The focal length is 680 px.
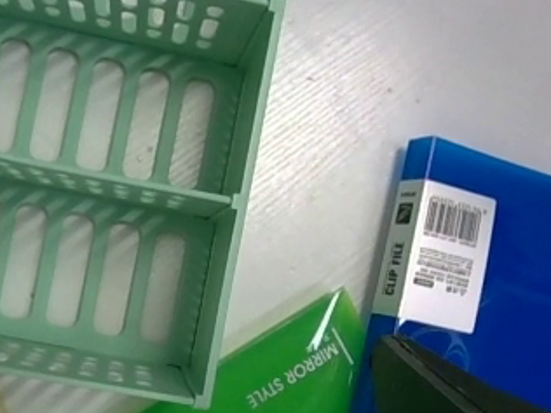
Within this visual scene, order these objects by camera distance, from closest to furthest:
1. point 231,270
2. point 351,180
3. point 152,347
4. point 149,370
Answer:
point 231,270
point 149,370
point 152,347
point 351,180

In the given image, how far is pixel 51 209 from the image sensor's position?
1.090 ft

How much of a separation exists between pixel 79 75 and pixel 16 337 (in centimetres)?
13.5

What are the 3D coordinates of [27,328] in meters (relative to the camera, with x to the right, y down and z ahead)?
(-0.124, 0.060, 0.325)

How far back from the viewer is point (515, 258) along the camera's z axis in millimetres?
365

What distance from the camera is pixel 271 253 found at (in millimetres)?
356

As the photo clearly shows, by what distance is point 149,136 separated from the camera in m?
0.347

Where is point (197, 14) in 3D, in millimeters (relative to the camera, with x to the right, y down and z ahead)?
(-34, -81, 297)

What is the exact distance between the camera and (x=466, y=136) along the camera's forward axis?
0.385 metres

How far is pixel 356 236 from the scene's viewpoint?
367mm

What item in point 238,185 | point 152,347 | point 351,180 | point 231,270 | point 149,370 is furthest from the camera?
point 351,180

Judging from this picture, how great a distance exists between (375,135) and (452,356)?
12.2cm

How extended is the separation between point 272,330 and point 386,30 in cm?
17.0

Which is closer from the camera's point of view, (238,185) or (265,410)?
(238,185)

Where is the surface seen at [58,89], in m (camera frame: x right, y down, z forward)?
(-0.109, -0.059, 0.339)

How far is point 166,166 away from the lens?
13.69 inches

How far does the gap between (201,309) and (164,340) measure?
0.025m

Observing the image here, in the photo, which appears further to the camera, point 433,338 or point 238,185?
point 433,338

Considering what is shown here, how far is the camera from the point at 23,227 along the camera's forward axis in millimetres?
329

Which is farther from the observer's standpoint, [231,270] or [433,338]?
[433,338]

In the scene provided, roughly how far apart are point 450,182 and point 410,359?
240 mm

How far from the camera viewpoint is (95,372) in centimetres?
27.8

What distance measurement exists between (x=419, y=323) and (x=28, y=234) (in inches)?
7.85
